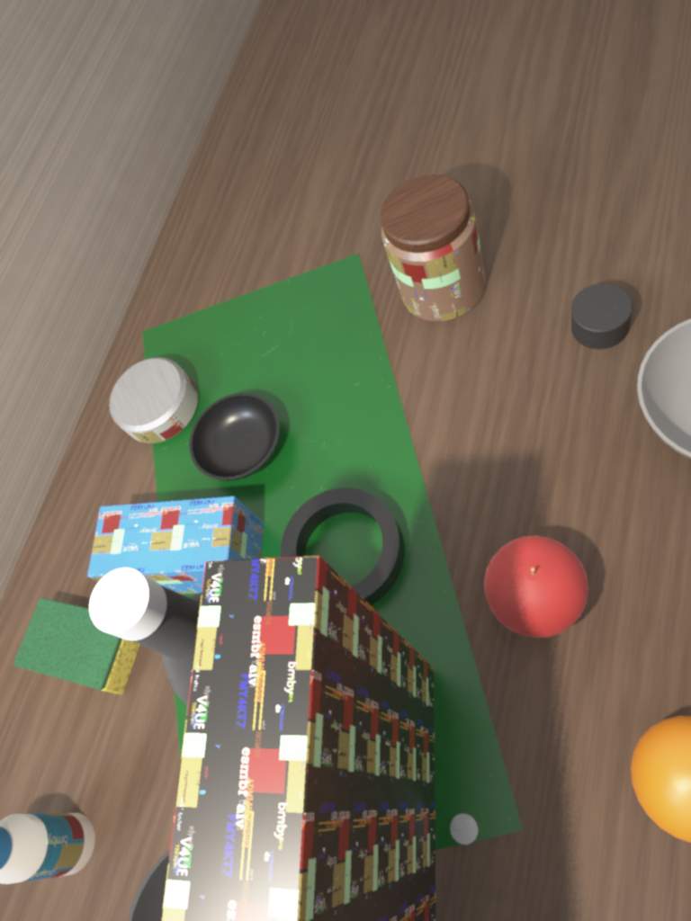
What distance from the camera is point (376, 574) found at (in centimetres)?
59.6

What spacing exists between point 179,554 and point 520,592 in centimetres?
27.5

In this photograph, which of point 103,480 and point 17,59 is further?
point 17,59

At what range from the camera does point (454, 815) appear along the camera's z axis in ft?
1.738

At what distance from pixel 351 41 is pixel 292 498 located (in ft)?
2.038

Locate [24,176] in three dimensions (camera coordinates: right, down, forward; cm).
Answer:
(-40.8, -36.1, 92.8)

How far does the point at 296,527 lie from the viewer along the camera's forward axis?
24.94 inches

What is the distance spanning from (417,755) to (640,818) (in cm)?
16.1

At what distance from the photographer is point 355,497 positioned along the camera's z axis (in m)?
0.630

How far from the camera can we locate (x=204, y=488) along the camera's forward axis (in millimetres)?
704

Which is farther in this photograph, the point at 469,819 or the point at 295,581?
the point at 469,819

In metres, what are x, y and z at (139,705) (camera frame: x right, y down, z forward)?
(-0.179, 0.212, 0.632)

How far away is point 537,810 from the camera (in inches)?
20.39

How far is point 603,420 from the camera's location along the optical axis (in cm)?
62.5

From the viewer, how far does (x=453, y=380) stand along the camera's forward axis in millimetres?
681

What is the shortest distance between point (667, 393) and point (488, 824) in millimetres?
368

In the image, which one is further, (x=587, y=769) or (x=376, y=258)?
(x=376, y=258)
